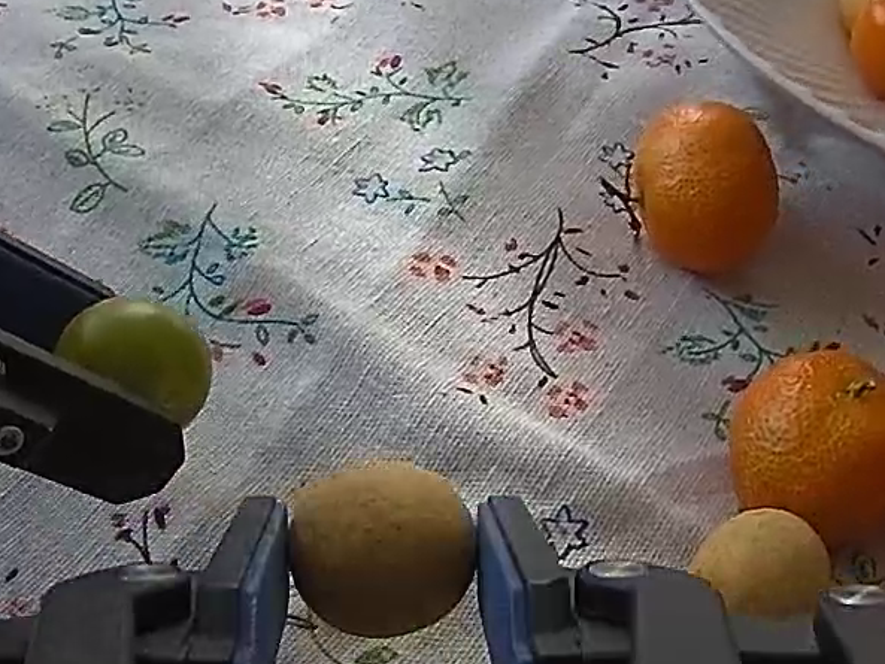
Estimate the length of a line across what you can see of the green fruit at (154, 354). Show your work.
Actual span ~ 2.5 cm
Edges: (80, 313), (210, 386)
Apparent span = sqrt((210 - 80)**2 + (386 - 313)**2) = 149 px
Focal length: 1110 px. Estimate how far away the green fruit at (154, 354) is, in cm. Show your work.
Distance from the camera = focal length * actual span / apparent span = 1110 * 2.5 / 149 = 18.6 cm
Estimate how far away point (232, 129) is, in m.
0.28
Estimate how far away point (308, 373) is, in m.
0.23
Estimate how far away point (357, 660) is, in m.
0.18
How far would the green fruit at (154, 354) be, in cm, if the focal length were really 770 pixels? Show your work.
Distance from the camera = focal length * actual span / apparent span = 770 * 2.5 / 149 = 12.9 cm
